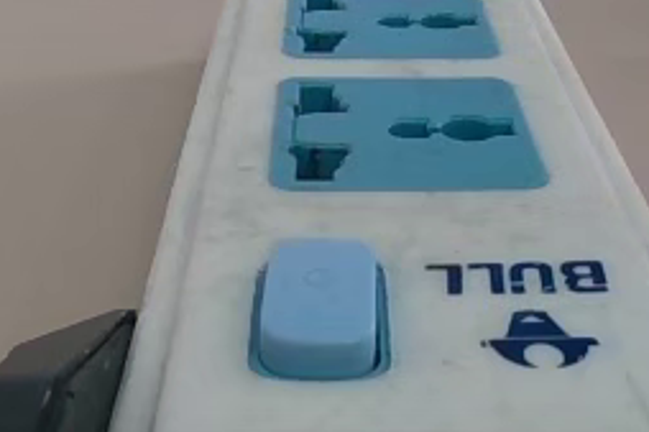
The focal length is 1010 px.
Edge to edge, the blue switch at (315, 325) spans 1.1 cm.
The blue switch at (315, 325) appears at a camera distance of 9.1 cm.
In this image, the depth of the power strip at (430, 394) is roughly 8.8 cm.
